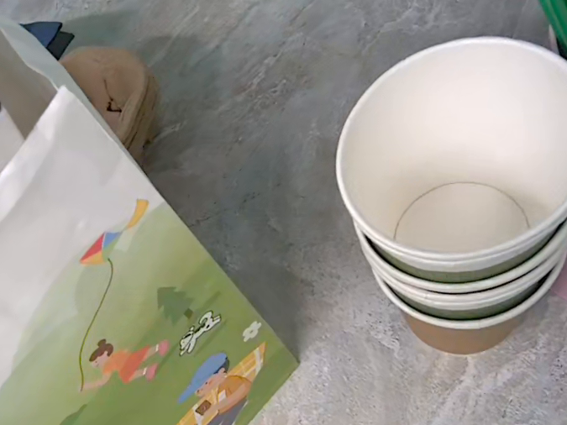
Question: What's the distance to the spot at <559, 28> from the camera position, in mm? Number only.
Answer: 252

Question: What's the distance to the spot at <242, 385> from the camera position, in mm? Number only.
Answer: 333

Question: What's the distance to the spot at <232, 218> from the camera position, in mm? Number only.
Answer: 451

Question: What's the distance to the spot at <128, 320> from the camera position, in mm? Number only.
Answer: 222

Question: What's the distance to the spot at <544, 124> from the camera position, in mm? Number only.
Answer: 256

